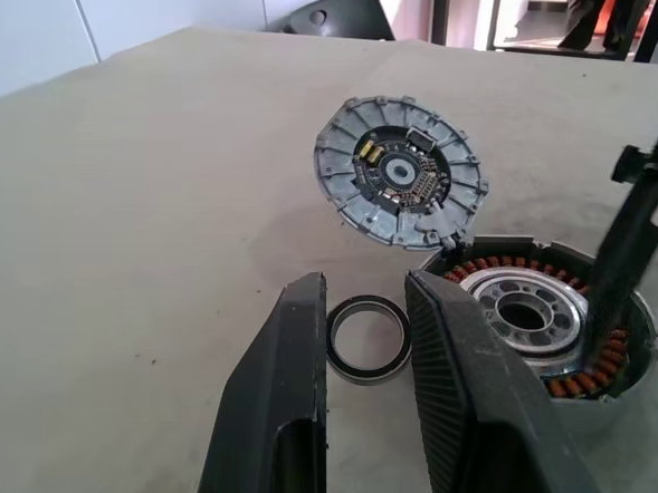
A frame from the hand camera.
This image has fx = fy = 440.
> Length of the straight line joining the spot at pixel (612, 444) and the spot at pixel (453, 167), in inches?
Close to 4.7 in.
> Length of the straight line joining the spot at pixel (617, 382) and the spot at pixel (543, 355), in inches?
Close to 1.0 in.
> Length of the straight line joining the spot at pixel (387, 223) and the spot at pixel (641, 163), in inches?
Close to 3.3 in.
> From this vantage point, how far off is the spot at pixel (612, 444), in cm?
Roughly 15.6 cm.
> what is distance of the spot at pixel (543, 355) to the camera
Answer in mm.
The depth is 150 mm.
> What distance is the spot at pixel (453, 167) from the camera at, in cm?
It's 19.1 cm away.
